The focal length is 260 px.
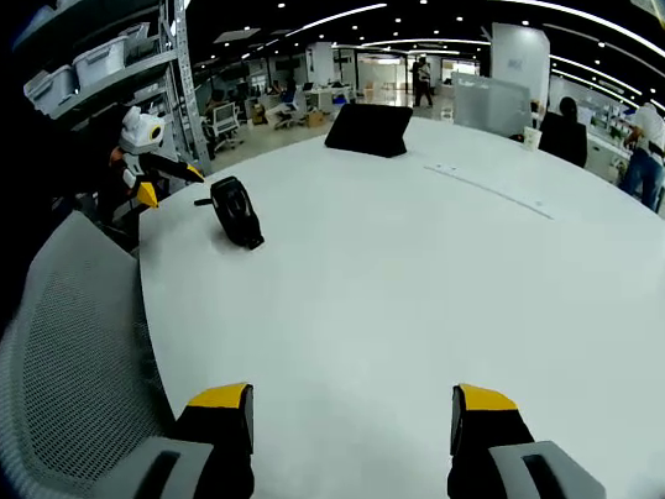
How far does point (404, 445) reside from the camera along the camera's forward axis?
14.1 centimetres

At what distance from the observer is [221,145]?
3.815 meters

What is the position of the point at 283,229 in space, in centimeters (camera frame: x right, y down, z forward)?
(-6.9, -2.9, 36.5)

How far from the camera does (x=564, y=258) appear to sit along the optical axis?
258 mm

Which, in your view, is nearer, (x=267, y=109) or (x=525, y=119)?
(x=525, y=119)

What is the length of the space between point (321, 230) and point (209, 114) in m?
4.240

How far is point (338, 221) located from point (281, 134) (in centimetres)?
404.4

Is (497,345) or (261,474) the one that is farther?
(497,345)

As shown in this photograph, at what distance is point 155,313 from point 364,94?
5.871 metres

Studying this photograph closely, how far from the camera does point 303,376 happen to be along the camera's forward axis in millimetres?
196

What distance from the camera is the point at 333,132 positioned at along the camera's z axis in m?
0.694

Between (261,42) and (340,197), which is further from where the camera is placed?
(261,42)

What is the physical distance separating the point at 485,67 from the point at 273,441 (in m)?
5.986

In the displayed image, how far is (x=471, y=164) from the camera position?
50.8 cm

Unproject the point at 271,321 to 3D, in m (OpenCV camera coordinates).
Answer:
(-0.060, 0.070, 0.243)

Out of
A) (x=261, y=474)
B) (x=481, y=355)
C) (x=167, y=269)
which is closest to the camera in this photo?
(x=261, y=474)

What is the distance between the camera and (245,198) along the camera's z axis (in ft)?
1.156

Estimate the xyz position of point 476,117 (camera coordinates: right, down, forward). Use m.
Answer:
(0.653, -0.623, 0.971)

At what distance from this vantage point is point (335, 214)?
14.98 inches

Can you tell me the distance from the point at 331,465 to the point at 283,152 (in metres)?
0.674

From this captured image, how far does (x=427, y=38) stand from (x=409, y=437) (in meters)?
6.628

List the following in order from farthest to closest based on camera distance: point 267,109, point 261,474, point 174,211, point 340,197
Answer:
point 267,109
point 174,211
point 340,197
point 261,474

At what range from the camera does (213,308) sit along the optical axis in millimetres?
265
